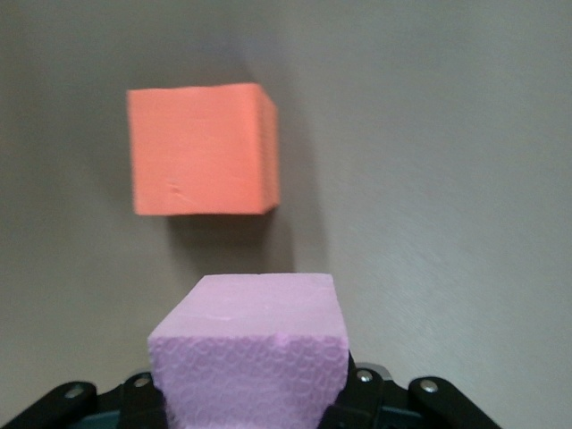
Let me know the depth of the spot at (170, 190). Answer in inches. 6.5 inches
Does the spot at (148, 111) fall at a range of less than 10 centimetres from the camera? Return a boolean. false
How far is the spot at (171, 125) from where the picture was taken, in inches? 6.4 inches
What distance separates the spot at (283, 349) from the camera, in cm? 9.8 centimetres
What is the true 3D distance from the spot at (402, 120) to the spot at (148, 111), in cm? 14.2 centimetres
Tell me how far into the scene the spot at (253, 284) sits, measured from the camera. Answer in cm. 15.0 centimetres
